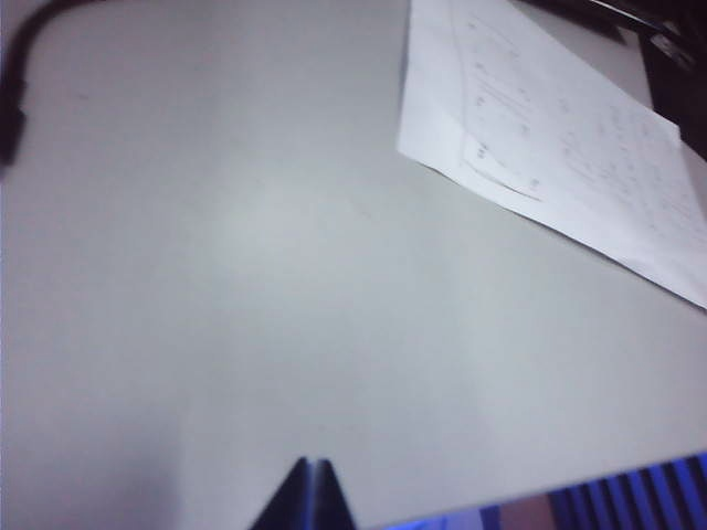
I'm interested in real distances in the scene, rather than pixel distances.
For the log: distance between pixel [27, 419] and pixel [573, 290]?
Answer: 23.5 cm
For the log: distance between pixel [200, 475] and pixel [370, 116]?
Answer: 16.3 cm
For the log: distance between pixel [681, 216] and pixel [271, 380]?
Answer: 35.8 cm
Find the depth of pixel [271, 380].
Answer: 15.0 cm
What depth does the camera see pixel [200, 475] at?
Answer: 12.9 cm
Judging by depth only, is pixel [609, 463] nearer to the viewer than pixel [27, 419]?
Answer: No
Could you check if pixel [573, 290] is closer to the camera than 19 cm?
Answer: No
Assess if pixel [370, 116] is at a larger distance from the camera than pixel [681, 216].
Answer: No
